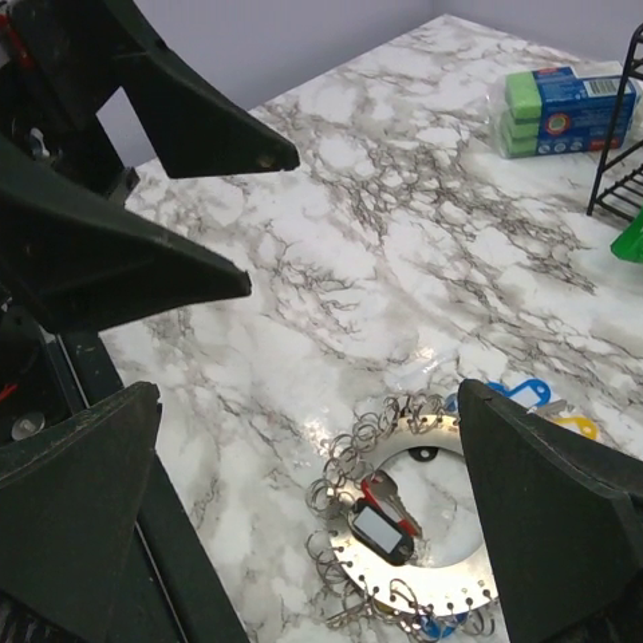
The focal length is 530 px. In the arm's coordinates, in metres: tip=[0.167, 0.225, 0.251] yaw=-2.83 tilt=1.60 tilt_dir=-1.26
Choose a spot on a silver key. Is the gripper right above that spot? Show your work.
Silver key: pixel (383, 488)
Going straight down, the gripper lands at: (380, 602)
Offset right in the picture: about 0.007 m
Offset up in the picture: about 0.072 m
Picture right, in the arm's axes = (cos(yaw), sin(yaw)) = (cos(-2.83), sin(-2.83)) = (-0.952, -0.307)
Picture up, in the arm's axes = (-sin(yaw), cos(yaw)) = (0.307, -0.952)
Move = offset right * picture right + offset up * picture up = 0.007 * (-0.952, -0.307) + 0.072 * (0.307, -0.952) = (0.015, -0.071) m
Target = tip + move = (0.167, 0.225) + (0.015, -0.071) = (0.182, 0.154) m
Length of the move = sqrt(0.015^2 + (-0.071)^2) = 0.073 m
Lined up (within 0.02 m)? 0.073 >= 0.02, so no
